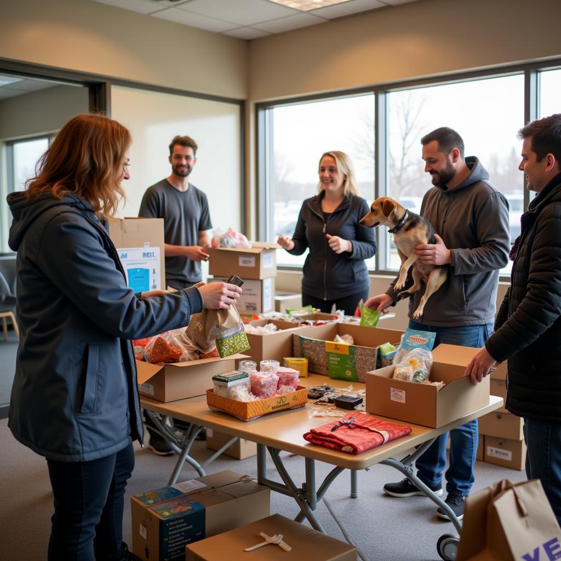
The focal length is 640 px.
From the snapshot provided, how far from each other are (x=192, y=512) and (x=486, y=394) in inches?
40.7

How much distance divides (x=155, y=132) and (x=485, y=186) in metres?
3.34

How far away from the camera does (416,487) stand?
313 centimetres

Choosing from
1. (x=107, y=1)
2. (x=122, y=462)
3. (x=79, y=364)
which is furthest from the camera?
(x=107, y=1)

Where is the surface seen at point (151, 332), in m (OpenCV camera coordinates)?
(-0.35, 0.14, 1.75)

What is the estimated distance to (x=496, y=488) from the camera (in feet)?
4.69

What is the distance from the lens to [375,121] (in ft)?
17.4

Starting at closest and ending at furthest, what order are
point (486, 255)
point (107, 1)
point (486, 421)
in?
point (486, 255), point (486, 421), point (107, 1)

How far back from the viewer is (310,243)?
394 centimetres

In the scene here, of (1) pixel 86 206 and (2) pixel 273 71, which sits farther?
(2) pixel 273 71

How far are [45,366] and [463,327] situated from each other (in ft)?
5.84

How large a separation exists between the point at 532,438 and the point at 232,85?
472cm

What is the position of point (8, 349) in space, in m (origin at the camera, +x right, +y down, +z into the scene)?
(-1.95, 0.50, 4.61)

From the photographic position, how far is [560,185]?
1902 millimetres

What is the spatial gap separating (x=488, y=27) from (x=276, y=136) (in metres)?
2.27

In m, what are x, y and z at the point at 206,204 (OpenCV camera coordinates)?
(-0.52, -0.53, 4.48)

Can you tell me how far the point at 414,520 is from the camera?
9.38 ft

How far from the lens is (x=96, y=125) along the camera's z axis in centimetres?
173

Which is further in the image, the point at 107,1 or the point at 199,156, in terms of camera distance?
the point at 199,156

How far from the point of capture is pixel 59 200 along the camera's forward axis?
1.66 metres

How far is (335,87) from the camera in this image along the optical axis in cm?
540

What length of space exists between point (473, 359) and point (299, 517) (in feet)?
2.51

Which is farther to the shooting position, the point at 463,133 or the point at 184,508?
the point at 463,133
